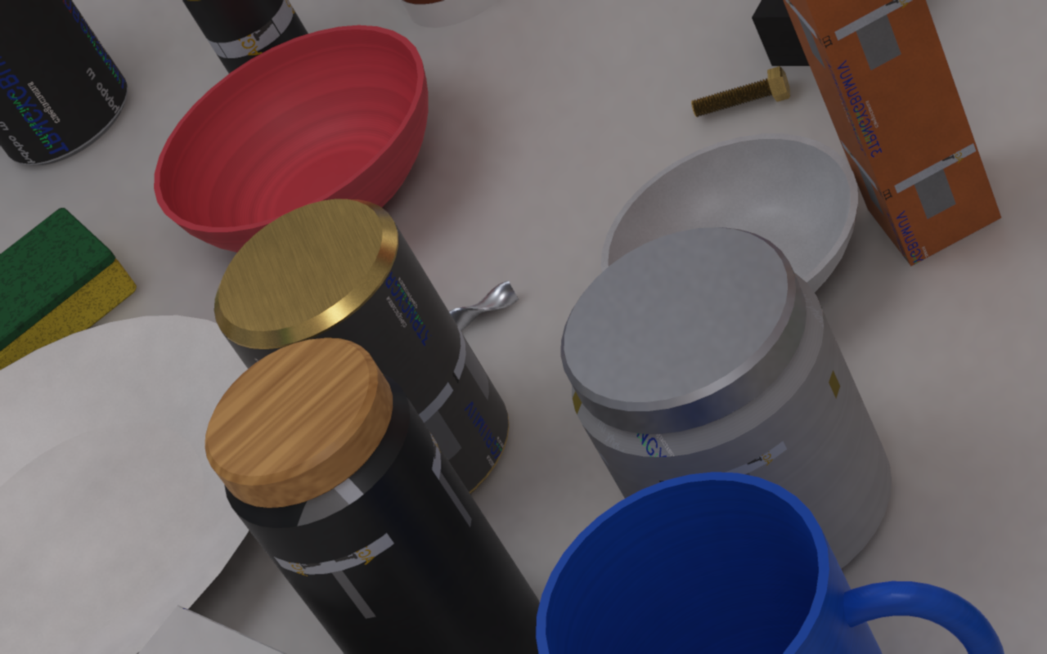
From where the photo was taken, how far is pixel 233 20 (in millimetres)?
1013

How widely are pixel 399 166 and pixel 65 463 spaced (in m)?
0.19

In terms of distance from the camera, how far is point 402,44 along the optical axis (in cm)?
96.5

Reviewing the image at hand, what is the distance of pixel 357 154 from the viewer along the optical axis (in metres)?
0.99

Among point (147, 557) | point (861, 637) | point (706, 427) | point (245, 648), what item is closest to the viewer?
point (861, 637)

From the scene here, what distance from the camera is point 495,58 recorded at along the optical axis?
100.9 centimetres

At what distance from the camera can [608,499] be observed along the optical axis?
0.78 metres

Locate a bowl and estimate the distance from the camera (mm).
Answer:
(296, 133), 1011 mm

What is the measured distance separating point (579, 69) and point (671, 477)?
34.9 centimetres

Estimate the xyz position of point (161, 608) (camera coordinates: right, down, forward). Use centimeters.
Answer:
(-13.9, 10.8, 81.2)

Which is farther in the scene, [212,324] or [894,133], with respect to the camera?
[212,324]

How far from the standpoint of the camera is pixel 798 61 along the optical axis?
90.9 cm

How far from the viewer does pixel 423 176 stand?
38.00 inches

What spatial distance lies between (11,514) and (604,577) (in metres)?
0.36

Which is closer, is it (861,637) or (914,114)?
(861,637)

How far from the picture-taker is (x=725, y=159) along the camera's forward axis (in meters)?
0.85

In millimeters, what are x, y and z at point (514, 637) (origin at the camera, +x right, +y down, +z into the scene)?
(-3, 105, 719)

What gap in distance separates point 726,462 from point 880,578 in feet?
0.26
